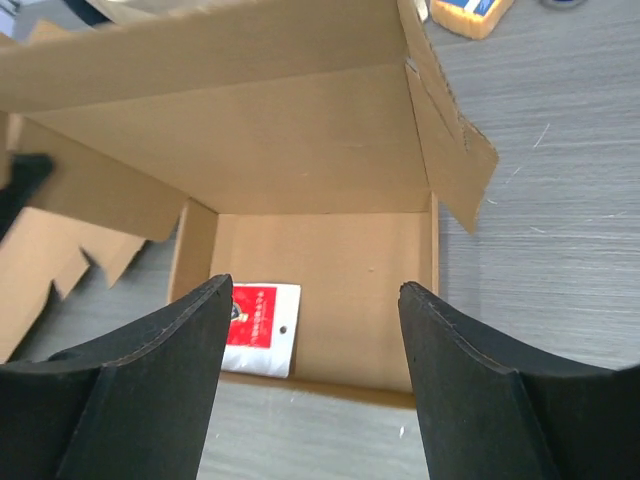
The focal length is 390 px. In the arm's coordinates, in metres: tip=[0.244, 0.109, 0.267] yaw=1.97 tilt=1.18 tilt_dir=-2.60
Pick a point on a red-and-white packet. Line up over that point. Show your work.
Red-and-white packet: at (261, 339)
Spot straight below the gripper: (405, 326)
Error right in the picture ≈ -0.149 m
Error up in the picture ≈ -0.011 m
Picture right, in the arm's axes = (cos(yaw), sin(yaw)) = (cos(1.97), sin(1.97)) = (-0.389, 0.921)
Picture up, in the arm's axes = (-sin(yaw), cos(yaw)) = (-0.921, -0.389)
Move = error right × picture right + error up × picture up = -0.149 × (-0.389, 0.921) + (-0.011) × (-0.921, -0.389) = (0.068, -0.133) m
New position = tip + move = (0.244, 0.109) + (0.068, -0.133) = (0.312, -0.024) m
Distance to move = √(0.068² + (-0.133)²) = 0.149 m
Lined up to begin with (within 0.02 m)? 0.149 ≥ 0.02, so no
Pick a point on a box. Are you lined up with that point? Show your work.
Box: at (301, 134)
Spot straight below the gripper: (405, 326)
Error right in the picture ≈ -0.033 m
Error up in the picture ≈ 0.109 m
Picture right, in the arm's axes = (cos(yaw), sin(yaw)) = (cos(1.97), sin(1.97)) = (-0.389, 0.921)
Picture up, in the arm's axes = (-sin(yaw), cos(yaw)) = (-0.921, -0.389)
Move = error right × picture right + error up × picture up = -0.033 × (-0.389, 0.921) + 0.109 × (-0.921, -0.389) = (-0.088, -0.073) m
New position = tip + move = (0.244, 0.109) + (-0.088, -0.073) = (0.156, 0.036) m
Distance to move = √((-0.088)² + (-0.073)²) = 0.114 m
Lined up (within 0.02 m)? 0.114 ≥ 0.02, so no
